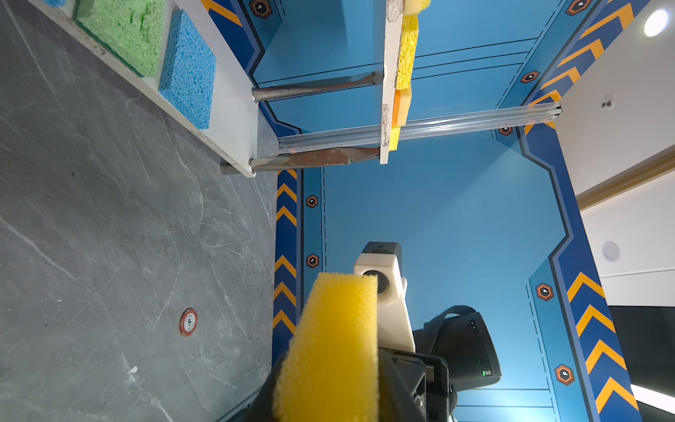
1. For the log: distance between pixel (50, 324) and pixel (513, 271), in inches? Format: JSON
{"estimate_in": 37.5}
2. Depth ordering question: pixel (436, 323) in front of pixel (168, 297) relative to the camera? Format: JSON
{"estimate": true}
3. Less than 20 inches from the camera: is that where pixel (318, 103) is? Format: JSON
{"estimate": false}
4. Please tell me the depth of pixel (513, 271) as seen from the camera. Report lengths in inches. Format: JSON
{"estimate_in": 30.5}
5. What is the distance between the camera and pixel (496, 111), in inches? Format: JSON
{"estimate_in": 35.0}
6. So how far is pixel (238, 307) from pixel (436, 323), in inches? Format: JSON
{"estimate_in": 17.8}
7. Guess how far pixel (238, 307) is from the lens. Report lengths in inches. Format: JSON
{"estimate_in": 22.9}
